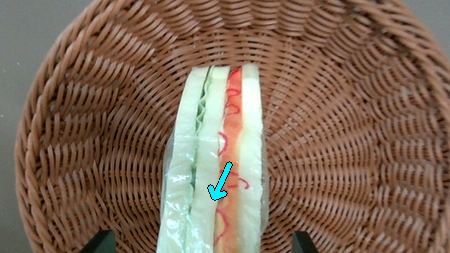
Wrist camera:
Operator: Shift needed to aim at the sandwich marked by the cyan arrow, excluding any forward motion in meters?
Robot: 0.005 m to the right, 0.025 m up
